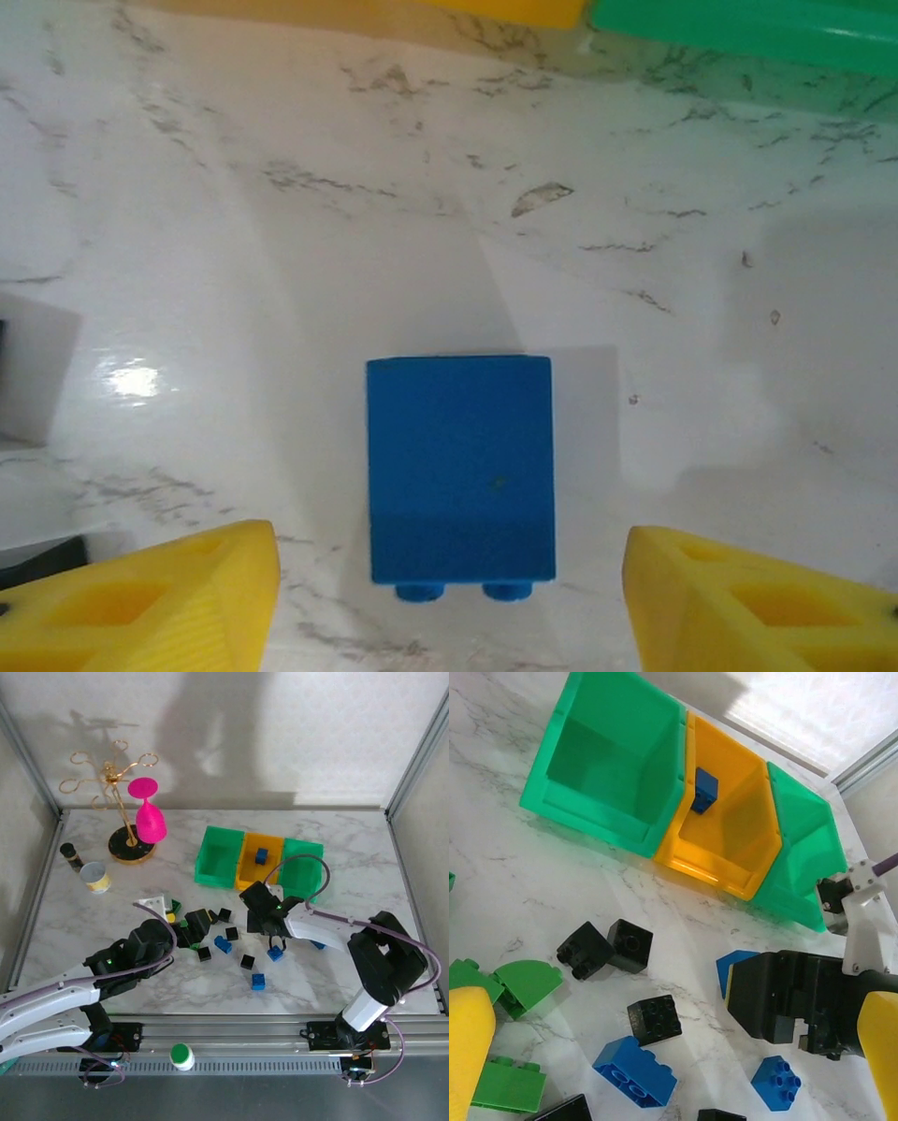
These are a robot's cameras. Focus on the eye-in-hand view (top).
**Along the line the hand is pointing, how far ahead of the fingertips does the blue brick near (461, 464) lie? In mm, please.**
It's 19 millimeters.

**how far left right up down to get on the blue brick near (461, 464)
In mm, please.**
It needs 2 millimeters to the right and 4 millimeters up.

